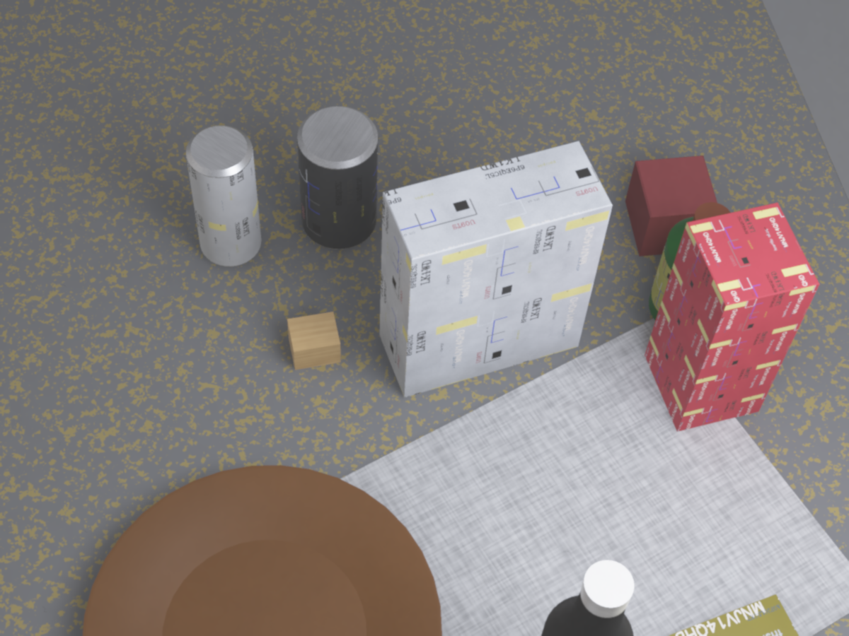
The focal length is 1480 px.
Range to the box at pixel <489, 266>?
109 cm

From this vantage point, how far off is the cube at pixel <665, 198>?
127 cm

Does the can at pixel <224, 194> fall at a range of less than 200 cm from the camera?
yes

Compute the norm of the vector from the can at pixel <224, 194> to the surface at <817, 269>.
52 cm

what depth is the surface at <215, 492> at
115 cm

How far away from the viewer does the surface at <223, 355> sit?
124 cm

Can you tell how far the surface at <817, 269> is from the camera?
131 cm

